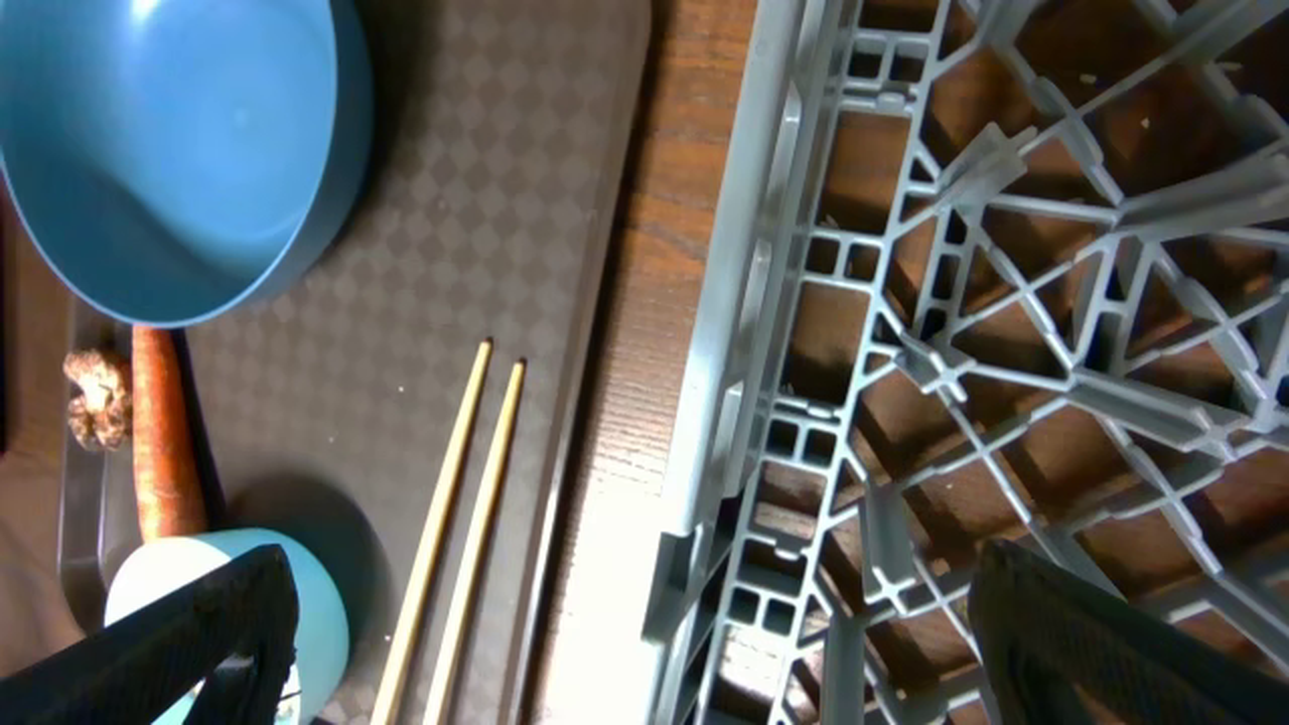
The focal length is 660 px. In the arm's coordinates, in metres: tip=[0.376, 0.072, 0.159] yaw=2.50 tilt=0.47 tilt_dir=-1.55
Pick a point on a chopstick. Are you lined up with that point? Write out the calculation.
Chopstick: pixel (454, 460)
Spot straight below the gripper: (751, 446)
Offset right in the picture ~ -0.141 m
Offset up in the picture ~ -0.025 m
Picture right, in the arm's axes = (cos(yaw), sin(yaw)) = (cos(2.50), sin(2.50)) = (-0.801, 0.598)
Picture up, in the arm's axes = (-sin(yaw), cos(yaw)) = (-0.598, -0.801)
Move = offset right * picture right + offset up * picture up = -0.141 * (-0.801, 0.598) + (-0.025) * (-0.598, -0.801) = (0.128, -0.064) m
New position = tip + move = (0.376, 0.072) + (0.128, -0.064) = (0.504, 0.008) m
Length of the move = sqrt(0.128**2 + (-0.064)**2) = 0.143 m
Lined up (within 0.02 m)? 0.143 >= 0.02, so no
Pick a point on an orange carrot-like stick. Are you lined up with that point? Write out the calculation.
Orange carrot-like stick: pixel (168, 486)
Spot straight below the gripper: (751, 446)
Offset right in the picture ~ -0.305 m
Offset up in the picture ~ -0.048 m
Picture right, in the arm's axes = (cos(yaw), sin(yaw)) = (cos(2.50), sin(2.50)) = (-0.801, 0.598)
Picture up, in the arm's axes = (-sin(yaw), cos(yaw)) = (-0.598, -0.801)
Move = offset right * picture right + offset up * picture up = -0.305 * (-0.801, 0.598) + (-0.048) * (-0.598, -0.801) = (0.273, -0.144) m
New position = tip + move = (0.376, 0.072) + (0.273, -0.144) = (0.649, -0.072) m
Length of the move = sqrt(0.273**2 + (-0.144)**2) = 0.309 m
Lined up (within 0.02 m)? 0.309 >= 0.02, so no
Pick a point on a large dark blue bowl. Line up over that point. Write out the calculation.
Large dark blue bowl: pixel (186, 103)
Spot straight below the gripper: (751, 446)
Offset right in the picture ~ -0.292 m
Offset up in the picture ~ 0.147 m
Picture right, in the arm's axes = (cos(yaw), sin(yaw)) = (cos(2.50), sin(2.50)) = (-0.801, 0.598)
Picture up, in the arm's axes = (-sin(yaw), cos(yaw)) = (-0.598, -0.801)
Move = offset right * picture right + offset up * picture up = -0.292 * (-0.801, 0.598) + 0.147 * (-0.598, -0.801) = (0.146, -0.292) m
New position = tip + move = (0.376, 0.072) + (0.146, -0.292) = (0.522, -0.220) m
Length of the move = sqrt(0.146**2 + (-0.292)**2) = 0.326 m
Lined up before moving (within 0.02 m)? 0.326 >= 0.02, so no
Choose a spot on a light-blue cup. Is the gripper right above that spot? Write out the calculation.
Light-blue cup: pixel (168, 562)
Spot straight below the gripper: (751, 446)
Offset right in the picture ~ -0.257 m
Offset up in the picture ~ -0.069 m
Picture right, in the arm's axes = (cos(yaw), sin(yaw)) = (cos(2.50), sin(2.50)) = (-0.801, 0.598)
Picture up, in the arm's axes = (-sin(yaw), cos(yaw)) = (-0.598, -0.801)
Move = offset right * picture right + offset up * picture up = -0.257 * (-0.801, 0.598) + (-0.069) * (-0.598, -0.801) = (0.247, -0.098) m
New position = tip + move = (0.376, 0.072) + (0.247, -0.098) = (0.623, -0.026) m
Length of the move = sqrt(0.247**2 + (-0.098)**2) = 0.266 m
Lined up (within 0.02 m)? 0.266 >= 0.02, so no
